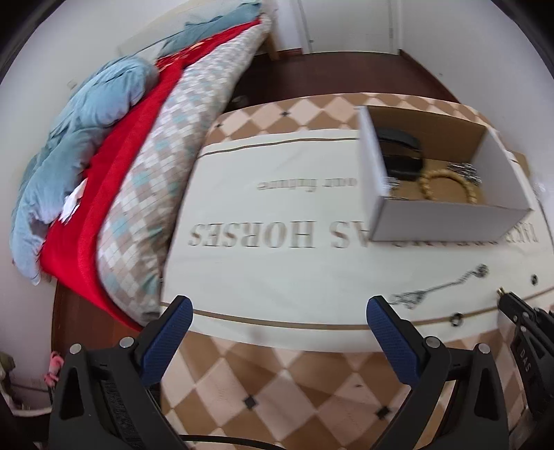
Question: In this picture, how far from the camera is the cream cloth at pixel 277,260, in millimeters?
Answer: The camera is 203 millimeters from the cream cloth at pixel 277,260.

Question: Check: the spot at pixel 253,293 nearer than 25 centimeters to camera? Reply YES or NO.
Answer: YES.

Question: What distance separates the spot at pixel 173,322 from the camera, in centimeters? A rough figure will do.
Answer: The spot at pixel 173,322 sits about 8 centimeters away.

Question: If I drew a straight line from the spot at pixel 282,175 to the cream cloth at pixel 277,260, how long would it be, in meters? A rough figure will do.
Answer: That's roughly 0.10 meters.

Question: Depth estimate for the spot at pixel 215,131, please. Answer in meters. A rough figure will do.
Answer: Around 0.33 meters.

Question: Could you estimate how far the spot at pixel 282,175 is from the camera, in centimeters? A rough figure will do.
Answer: 25 centimeters from the camera.

